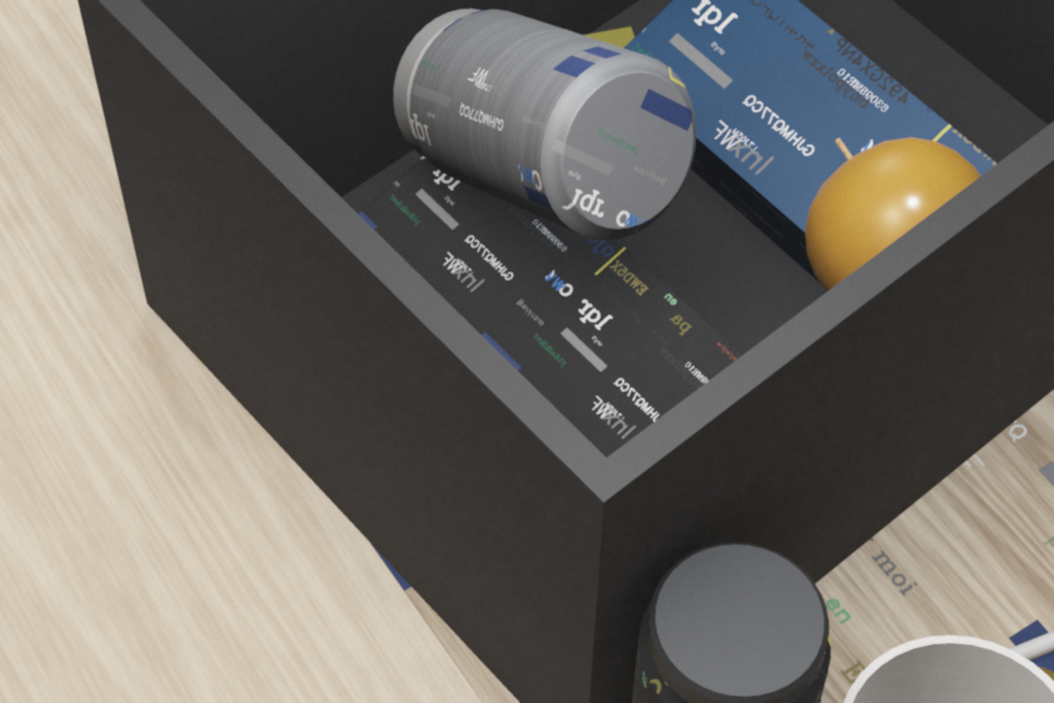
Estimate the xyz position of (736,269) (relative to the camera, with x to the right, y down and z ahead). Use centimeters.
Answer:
(9.6, -3.8, 106.8)

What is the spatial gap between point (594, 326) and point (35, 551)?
25.8 cm

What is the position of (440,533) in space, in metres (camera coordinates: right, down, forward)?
(-0.034, 0.071, 0.907)

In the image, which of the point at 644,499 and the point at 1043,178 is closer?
the point at 644,499

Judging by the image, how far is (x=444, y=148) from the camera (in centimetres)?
92.7

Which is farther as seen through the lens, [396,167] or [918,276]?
[396,167]

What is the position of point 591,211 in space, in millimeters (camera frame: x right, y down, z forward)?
(24, -53, 876)

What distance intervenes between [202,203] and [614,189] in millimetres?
163

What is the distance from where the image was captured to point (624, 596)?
32.53 inches

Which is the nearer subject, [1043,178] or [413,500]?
[1043,178]

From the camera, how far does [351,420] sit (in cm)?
91.5

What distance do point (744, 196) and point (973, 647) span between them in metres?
0.27

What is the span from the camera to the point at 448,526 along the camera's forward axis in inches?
35.19

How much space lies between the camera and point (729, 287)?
41.81 inches

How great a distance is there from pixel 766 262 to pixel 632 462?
1.079ft

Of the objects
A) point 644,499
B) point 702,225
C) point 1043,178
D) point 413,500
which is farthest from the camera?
point 702,225

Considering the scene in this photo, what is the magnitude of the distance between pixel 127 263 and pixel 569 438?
37.2 centimetres

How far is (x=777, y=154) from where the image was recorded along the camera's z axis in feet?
3.32

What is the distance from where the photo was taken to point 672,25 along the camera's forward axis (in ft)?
3.43

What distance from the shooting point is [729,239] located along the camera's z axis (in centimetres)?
107.7

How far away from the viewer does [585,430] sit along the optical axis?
932 millimetres

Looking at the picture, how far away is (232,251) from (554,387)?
141 millimetres

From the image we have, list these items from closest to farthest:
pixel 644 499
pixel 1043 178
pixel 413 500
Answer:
pixel 644 499
pixel 1043 178
pixel 413 500
